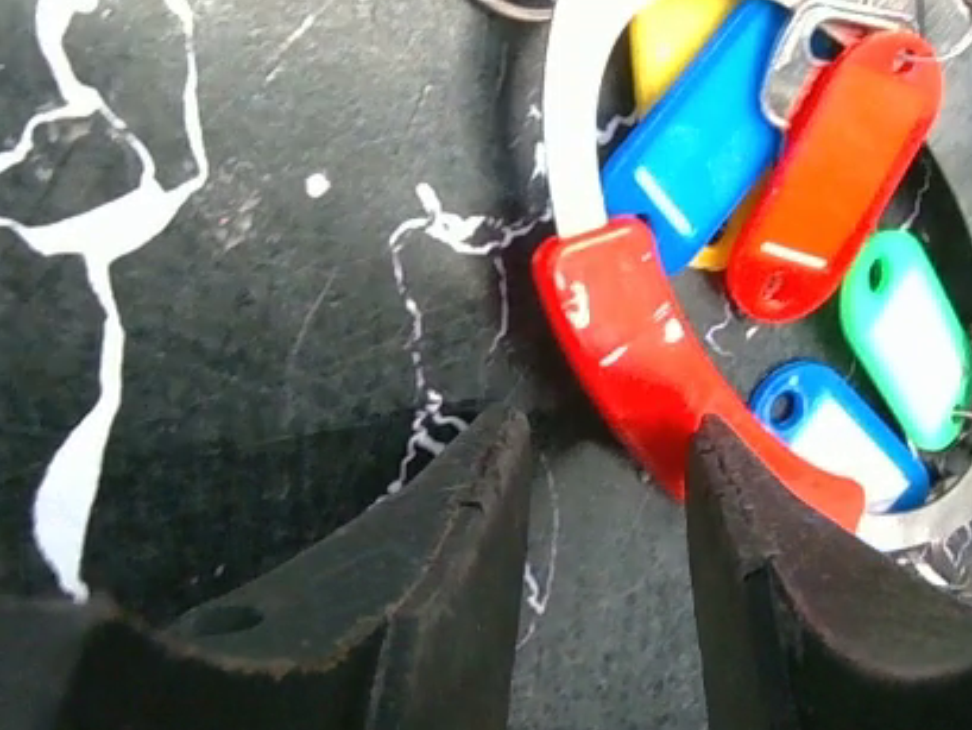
(1) How far is the green key at <899, 322> from the blue tag at <690, 162> in cm? Return JSON.
Solution: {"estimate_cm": 5.2}
(2) Report the depth value at the green key at <899, 322>. Use cm. Return JSON.
Solution: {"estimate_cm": 17.3}
(3) What's the physical length of the red tag at <863, 115> in cm? Return JSON.
Solution: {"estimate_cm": 4.9}
